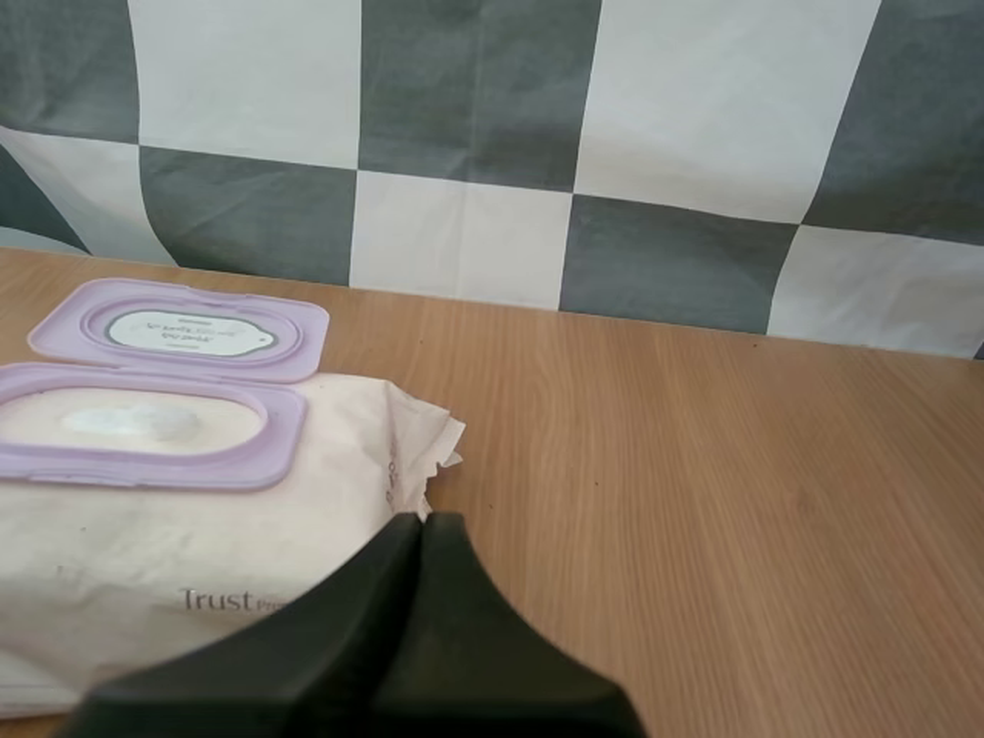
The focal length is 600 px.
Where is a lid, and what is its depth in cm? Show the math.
Pixel: (159, 326)
Edge pixels: (53, 313), (321, 348)
Apparent span = sqrt((321 - 53)^2 + (348 - 313)^2) = 270 px
Actual span ≈ 11.0 cm
Depth = focal length * actual span / apparent span = 600 * 11.0 / 270 = 24.4 cm
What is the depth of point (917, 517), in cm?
30.2
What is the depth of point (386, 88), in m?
0.404
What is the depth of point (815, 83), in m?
0.360
